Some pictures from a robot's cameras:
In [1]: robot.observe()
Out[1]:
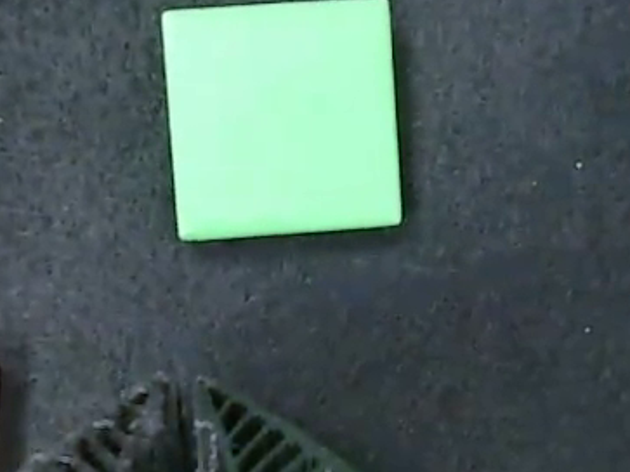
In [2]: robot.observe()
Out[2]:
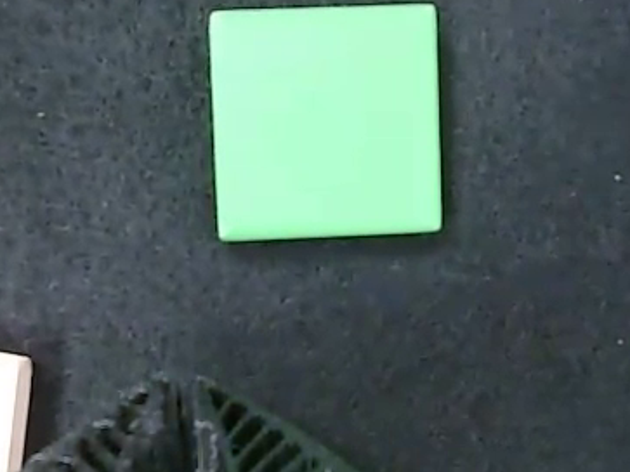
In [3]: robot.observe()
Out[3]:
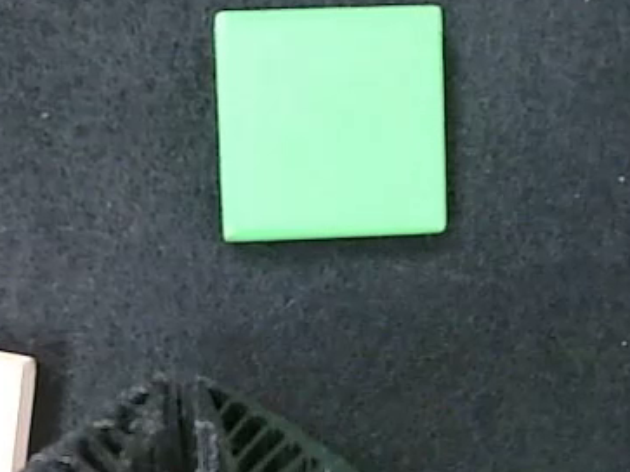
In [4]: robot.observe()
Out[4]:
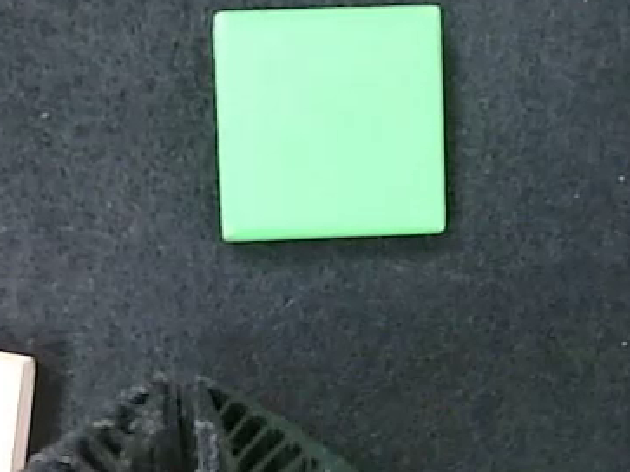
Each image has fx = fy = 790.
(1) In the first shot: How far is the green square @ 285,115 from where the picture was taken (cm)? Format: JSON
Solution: {"value_cm": 12.5}
